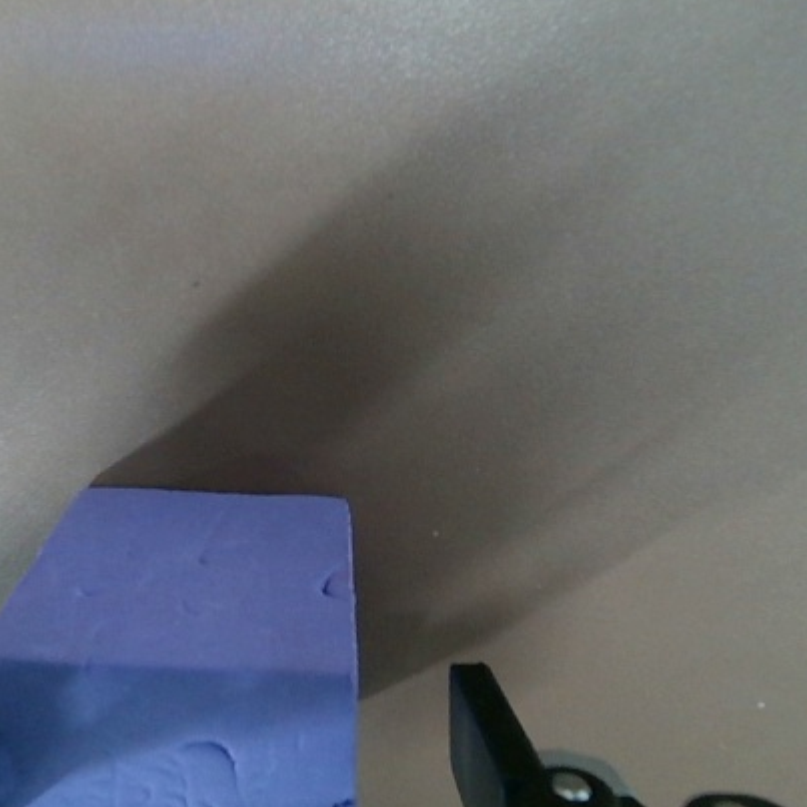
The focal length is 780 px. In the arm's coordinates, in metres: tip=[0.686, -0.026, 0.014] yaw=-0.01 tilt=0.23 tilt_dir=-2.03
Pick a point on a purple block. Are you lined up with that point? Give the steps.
Purple block: at (181, 703)
Spot straight below the gripper: (238, 679)
Offset right in the picture: about -0.002 m
Offset up in the picture: about 0.026 m, ignoring height (the point only appears below the landing spot because of the viewpoint)
Picture right, in the arm's axes = (cos(yaw), sin(yaw)) = (cos(-0.01), sin(-0.01)) = (1.000, -0.010)
Picture up, in the arm's axes = (-sin(yaw), cos(yaw)) = (0.010, 1.000)
Move = offset right * picture right + offset up * picture up = -0.002 * (1.000, -0.010) + 0.026 * (0.010, 1.000) = (-0.002, 0.026) m
Target = tip + move = (0.686, -0.026) + (-0.002, 0.026) = (0.684, 0.000) m
Distance to move = sqrt((-0.002)^2 + 0.026^2) = 0.026 m
Lined up (within 0.02 m)? 0.026 >= 0.02, so no
